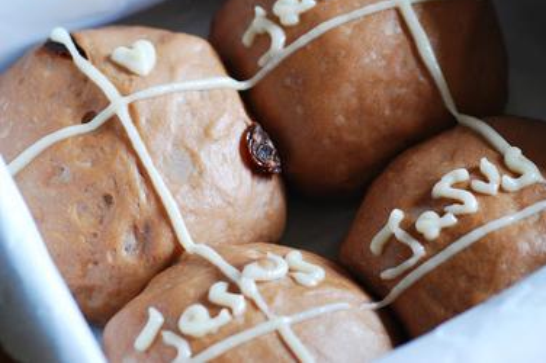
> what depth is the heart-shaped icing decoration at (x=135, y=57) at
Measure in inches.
About 16.4 in
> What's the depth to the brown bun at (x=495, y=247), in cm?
About 38.6 cm
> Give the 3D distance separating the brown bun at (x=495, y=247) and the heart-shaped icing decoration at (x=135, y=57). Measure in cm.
About 10.9 cm
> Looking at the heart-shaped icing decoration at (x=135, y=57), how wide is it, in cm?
About 1.1 cm
